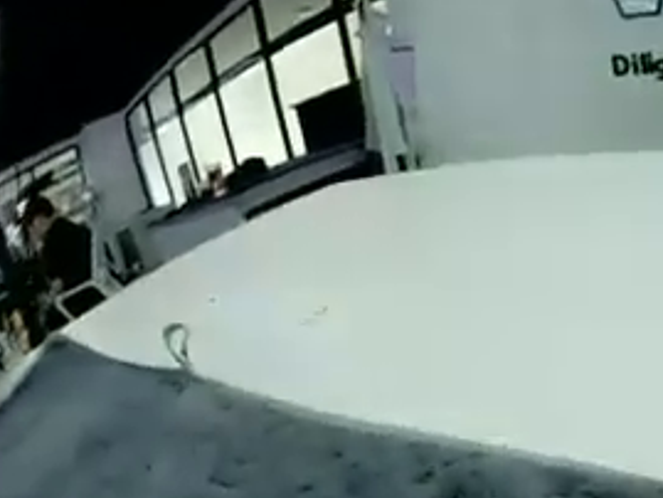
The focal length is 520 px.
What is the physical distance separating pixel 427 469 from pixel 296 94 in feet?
14.967

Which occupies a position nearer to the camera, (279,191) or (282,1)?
(279,191)

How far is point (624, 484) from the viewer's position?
126mm

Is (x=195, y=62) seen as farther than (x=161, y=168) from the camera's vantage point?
No

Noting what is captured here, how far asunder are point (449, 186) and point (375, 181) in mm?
351

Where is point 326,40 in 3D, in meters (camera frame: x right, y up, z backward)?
(-0.153, 1.676, -4.011)

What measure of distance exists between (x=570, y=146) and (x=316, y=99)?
2.268 meters

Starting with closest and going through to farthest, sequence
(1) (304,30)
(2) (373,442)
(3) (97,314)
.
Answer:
(2) (373,442) < (3) (97,314) < (1) (304,30)

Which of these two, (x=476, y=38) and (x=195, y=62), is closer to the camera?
(x=476, y=38)

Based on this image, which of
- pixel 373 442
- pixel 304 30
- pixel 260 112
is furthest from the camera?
pixel 260 112

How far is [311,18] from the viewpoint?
405.0 cm

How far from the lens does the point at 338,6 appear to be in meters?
3.799

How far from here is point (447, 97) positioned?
267.3 centimetres

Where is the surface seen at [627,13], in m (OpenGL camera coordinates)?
(1.200, 1.177, -1.971)

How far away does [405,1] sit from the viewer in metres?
2.631

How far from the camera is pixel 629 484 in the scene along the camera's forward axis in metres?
0.125

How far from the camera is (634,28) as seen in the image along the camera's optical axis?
1972mm

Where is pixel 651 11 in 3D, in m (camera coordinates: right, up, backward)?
(1.280, 1.185, -1.887)

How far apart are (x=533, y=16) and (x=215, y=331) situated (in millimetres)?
2396

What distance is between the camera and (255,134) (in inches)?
202.57

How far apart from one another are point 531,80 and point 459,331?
2424 millimetres

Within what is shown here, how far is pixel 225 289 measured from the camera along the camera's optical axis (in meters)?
0.623

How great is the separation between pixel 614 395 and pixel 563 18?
2492 mm
